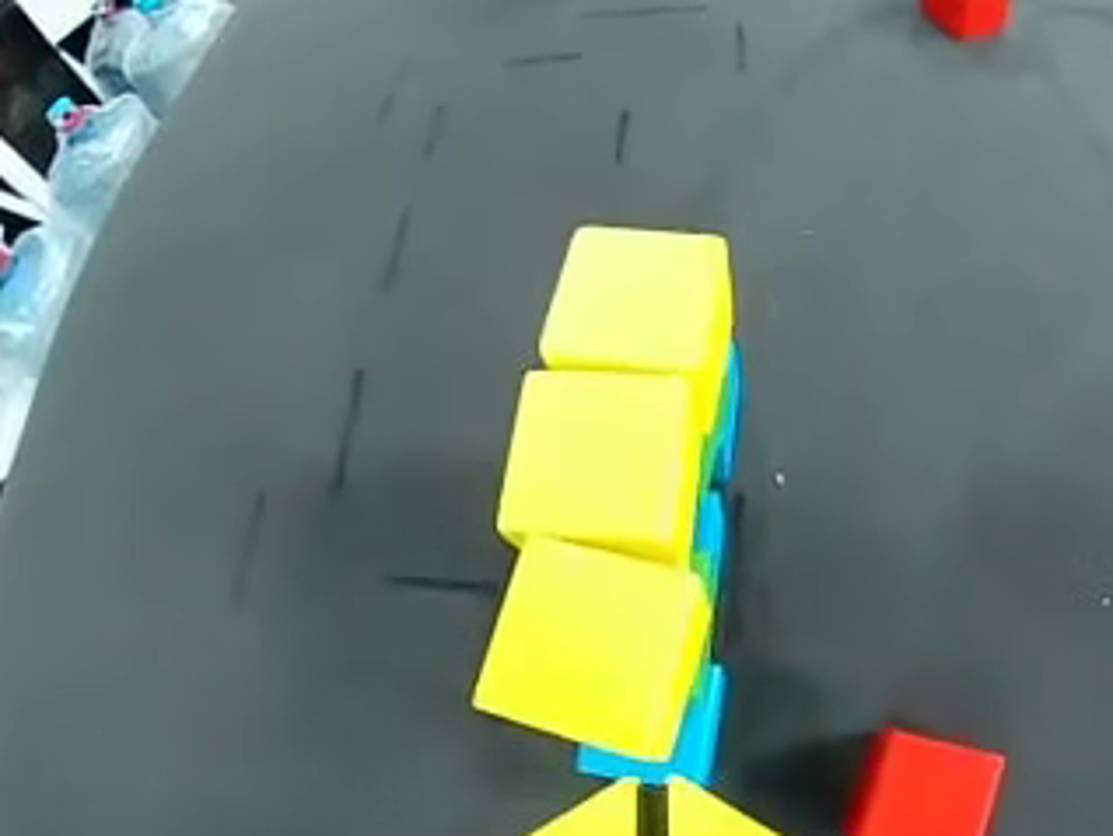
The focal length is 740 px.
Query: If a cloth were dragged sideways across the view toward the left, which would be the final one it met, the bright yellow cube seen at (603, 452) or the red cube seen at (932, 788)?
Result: the bright yellow cube
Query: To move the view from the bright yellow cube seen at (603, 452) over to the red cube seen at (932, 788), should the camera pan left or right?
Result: right
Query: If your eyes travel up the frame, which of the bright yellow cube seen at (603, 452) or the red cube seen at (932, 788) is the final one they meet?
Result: the bright yellow cube
